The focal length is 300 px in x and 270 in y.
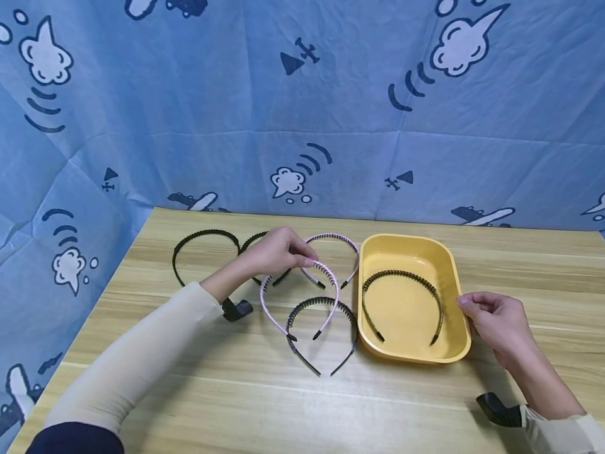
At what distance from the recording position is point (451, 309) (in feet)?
1.73

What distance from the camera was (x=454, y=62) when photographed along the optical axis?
0.43m

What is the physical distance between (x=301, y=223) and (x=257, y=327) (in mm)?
283

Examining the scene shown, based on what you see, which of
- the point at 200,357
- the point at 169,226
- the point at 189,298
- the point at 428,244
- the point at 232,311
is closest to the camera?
the point at 189,298

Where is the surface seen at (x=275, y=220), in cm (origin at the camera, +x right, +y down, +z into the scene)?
(-6.5, -1.7, 72.0)

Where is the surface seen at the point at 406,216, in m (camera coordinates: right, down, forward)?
(0.229, -0.025, 0.668)

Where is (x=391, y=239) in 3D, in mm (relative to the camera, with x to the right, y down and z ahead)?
(169, 26, 577)

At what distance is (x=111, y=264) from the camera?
2.017ft

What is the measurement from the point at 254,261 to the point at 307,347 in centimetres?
20.6

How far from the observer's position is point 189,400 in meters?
0.46

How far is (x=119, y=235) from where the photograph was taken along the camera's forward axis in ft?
2.14

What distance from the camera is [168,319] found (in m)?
0.36

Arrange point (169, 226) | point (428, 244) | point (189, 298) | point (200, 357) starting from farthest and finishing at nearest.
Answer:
1. point (169, 226)
2. point (428, 244)
3. point (200, 357)
4. point (189, 298)

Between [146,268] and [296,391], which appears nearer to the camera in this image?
[296,391]

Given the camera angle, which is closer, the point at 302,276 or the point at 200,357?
the point at 200,357

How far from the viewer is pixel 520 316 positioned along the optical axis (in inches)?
16.25

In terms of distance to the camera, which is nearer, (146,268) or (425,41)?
(425,41)

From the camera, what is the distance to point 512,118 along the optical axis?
480mm

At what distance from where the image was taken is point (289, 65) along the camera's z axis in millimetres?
450

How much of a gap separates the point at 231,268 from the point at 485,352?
1.413 feet

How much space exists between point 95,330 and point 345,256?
1.607ft

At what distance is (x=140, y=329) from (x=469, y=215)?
63.9 cm

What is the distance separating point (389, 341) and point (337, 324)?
3.58 inches
